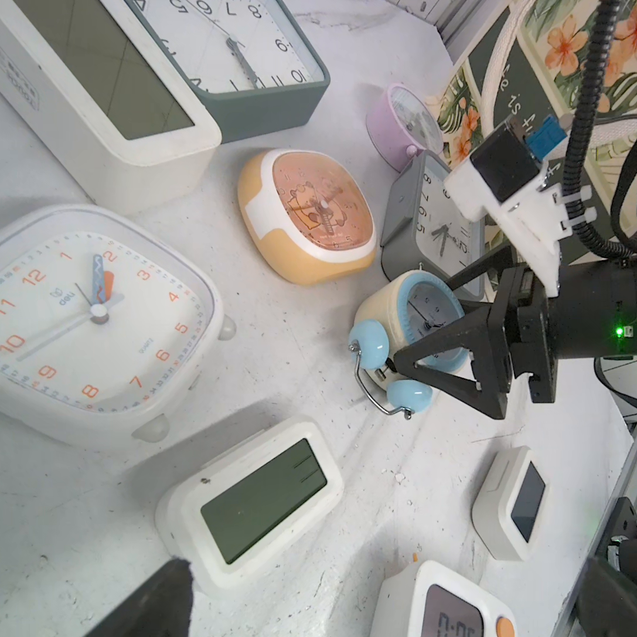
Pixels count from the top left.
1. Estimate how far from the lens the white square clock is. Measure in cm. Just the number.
16.9
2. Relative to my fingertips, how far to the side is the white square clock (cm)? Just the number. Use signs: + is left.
13.2
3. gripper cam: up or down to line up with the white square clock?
up
